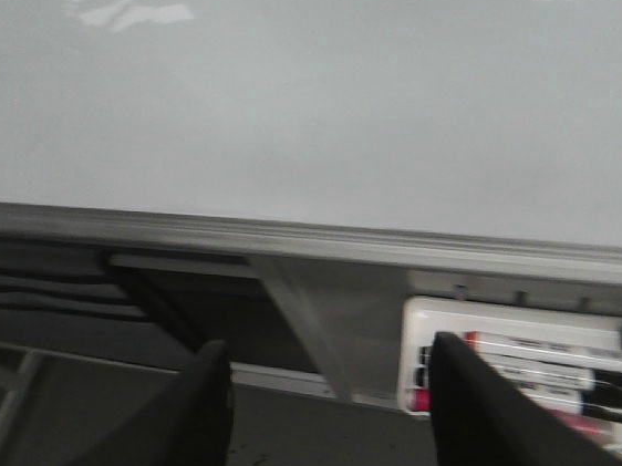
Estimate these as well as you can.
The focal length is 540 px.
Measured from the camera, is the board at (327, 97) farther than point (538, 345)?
no

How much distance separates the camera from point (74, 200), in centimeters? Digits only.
32.2

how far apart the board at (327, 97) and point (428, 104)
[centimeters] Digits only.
4.7

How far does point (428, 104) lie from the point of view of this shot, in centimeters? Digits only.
23.7

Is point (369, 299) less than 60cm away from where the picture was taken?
yes

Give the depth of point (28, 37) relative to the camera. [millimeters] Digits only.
285

